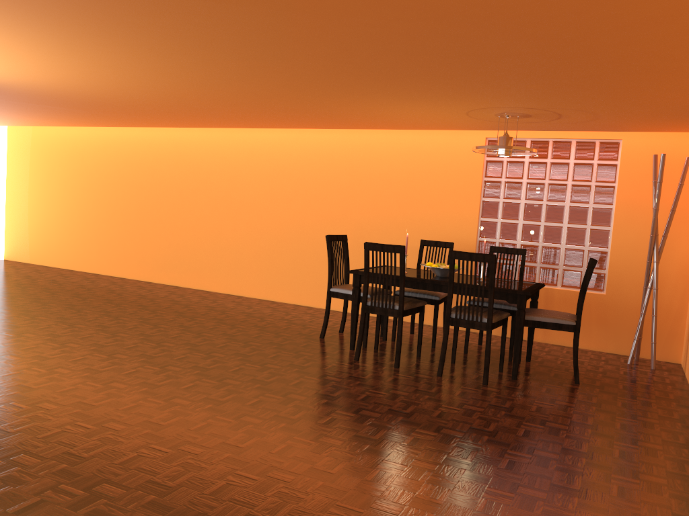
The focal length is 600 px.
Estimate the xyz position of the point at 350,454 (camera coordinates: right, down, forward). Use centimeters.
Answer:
(2, 81, 246)

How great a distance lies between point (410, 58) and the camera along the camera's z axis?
274 centimetres

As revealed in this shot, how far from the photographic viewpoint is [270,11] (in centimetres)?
221

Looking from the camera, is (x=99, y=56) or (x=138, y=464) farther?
(x=99, y=56)

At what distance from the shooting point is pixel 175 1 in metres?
2.18

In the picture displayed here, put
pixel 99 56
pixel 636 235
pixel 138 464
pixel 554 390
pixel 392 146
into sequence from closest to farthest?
pixel 138 464
pixel 99 56
pixel 554 390
pixel 636 235
pixel 392 146

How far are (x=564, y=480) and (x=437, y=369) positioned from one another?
1600 millimetres

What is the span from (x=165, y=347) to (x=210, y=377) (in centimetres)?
75

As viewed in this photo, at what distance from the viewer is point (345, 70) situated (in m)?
3.07

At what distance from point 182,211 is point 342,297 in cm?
294

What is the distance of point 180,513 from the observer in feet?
6.24

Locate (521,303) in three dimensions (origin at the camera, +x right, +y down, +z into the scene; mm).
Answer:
(1113, 285, 3746)

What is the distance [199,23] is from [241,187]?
3916 mm

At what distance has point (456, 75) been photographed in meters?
3.00

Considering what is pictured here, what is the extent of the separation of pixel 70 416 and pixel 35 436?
0.24 metres

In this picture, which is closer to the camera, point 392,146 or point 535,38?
point 535,38

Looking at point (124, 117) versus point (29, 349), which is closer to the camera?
point (29, 349)

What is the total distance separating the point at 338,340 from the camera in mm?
4577

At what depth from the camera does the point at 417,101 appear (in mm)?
3771

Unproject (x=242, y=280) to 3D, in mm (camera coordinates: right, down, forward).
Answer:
(-1087, 240, 6360)

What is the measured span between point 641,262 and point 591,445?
2.44 meters

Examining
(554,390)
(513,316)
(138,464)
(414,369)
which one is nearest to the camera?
(138,464)

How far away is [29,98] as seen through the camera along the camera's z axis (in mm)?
4840
